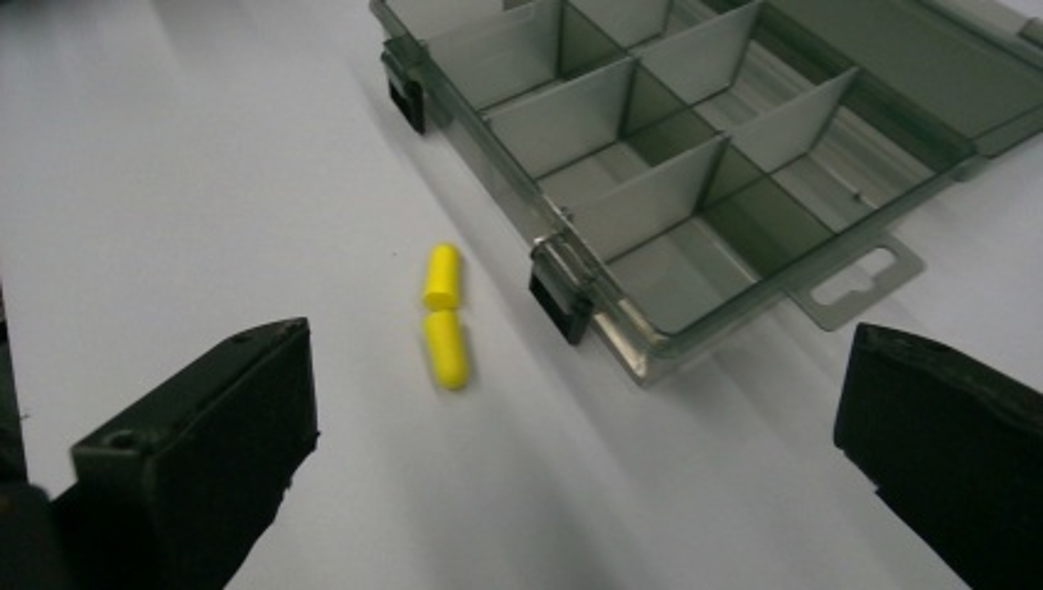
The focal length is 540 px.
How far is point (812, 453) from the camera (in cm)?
16.2
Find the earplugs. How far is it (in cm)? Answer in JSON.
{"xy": [446, 318], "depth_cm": 17.6}
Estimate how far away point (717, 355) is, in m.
0.18
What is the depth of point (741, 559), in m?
0.15
